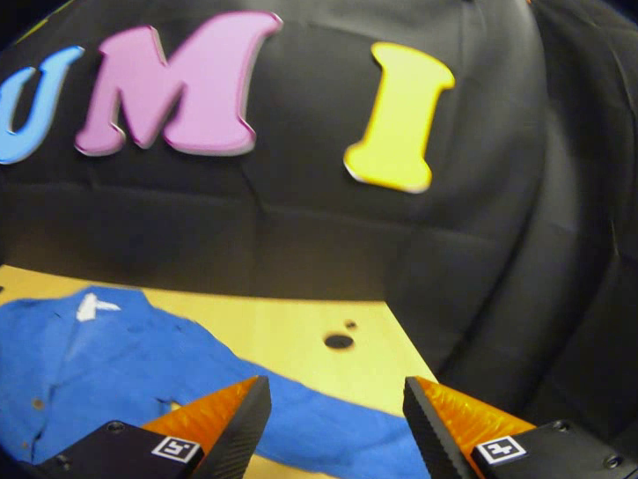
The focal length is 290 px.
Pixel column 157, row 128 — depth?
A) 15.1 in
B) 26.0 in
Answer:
A
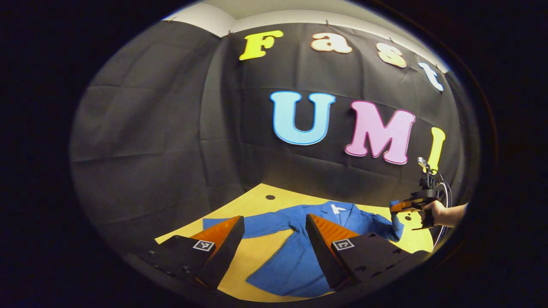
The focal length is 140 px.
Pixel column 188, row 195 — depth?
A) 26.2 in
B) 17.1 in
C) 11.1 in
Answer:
A
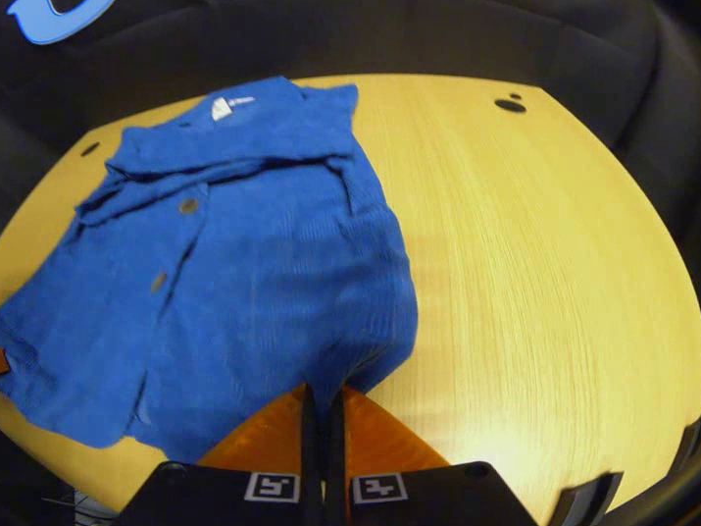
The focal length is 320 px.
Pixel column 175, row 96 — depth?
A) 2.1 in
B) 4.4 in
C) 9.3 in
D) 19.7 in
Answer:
D
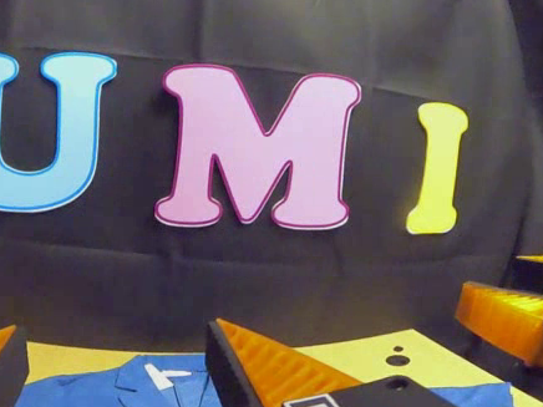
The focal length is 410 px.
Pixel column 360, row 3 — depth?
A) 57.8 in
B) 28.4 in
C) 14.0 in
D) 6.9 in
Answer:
B
